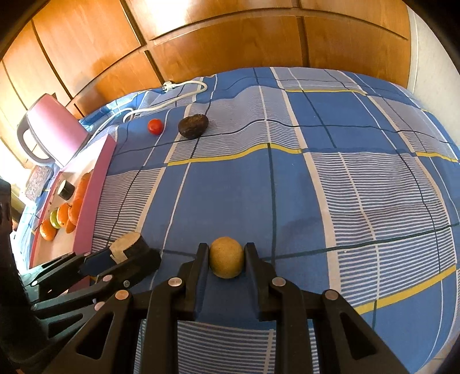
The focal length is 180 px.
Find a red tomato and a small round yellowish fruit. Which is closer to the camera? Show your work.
Red tomato: pixel (155, 125), depth ≈ 25.3 cm
Small round yellowish fruit: pixel (226, 251), depth ≈ 10.8 cm
Depths: 10.8 < 25.3
Answer: small round yellowish fruit
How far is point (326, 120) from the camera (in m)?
0.184
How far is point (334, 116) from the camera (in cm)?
18.5
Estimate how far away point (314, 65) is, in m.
0.305
